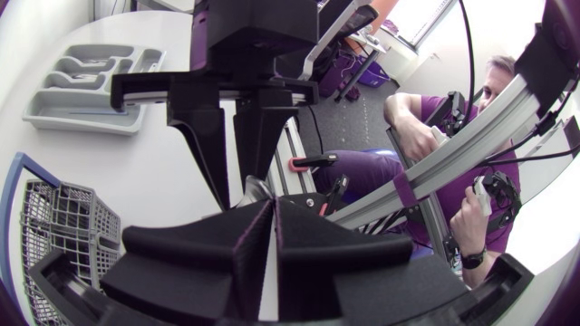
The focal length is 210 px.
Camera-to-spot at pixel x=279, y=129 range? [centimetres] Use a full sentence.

As far as I can tell, the spot at pixel x=279, y=129 is 14.3 cm from the camera.

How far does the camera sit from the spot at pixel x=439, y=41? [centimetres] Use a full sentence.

The camera is separated from the spot at pixel x=439, y=41 by 221.3 cm.

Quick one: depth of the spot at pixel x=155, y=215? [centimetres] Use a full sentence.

From where the picture was taken, the spot at pixel x=155, y=215 is about 28.4 cm away.

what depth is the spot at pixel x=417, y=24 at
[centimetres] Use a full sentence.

The picture puts the spot at pixel x=417, y=24 at a depth of 238.6 cm.

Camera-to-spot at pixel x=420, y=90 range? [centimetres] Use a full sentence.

The spot at pixel x=420, y=90 sits 252.5 cm from the camera.

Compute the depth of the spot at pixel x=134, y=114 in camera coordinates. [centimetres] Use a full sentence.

The distance from the camera to the spot at pixel x=134, y=114 is 35.5 cm.

